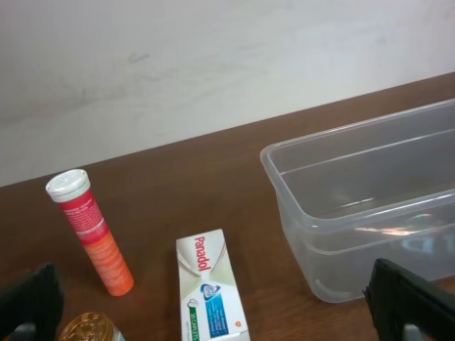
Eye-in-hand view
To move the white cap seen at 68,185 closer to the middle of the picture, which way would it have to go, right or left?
right
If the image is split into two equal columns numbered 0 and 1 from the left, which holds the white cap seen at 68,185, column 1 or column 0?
column 0
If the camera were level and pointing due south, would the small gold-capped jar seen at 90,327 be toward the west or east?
east
